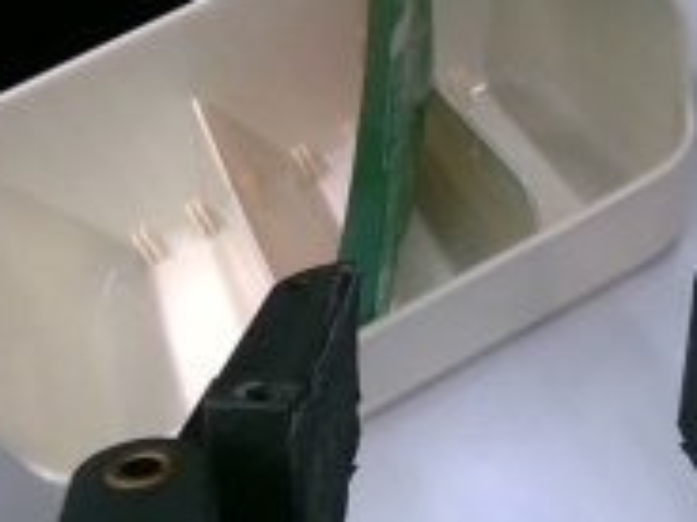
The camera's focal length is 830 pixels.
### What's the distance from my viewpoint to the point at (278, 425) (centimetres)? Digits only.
7.1

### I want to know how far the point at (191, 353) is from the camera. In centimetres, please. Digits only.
32.6

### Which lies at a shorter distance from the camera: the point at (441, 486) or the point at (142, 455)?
point at (142, 455)

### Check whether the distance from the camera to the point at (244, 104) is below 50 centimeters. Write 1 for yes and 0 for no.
1

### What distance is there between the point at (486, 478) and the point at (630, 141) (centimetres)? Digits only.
13.6

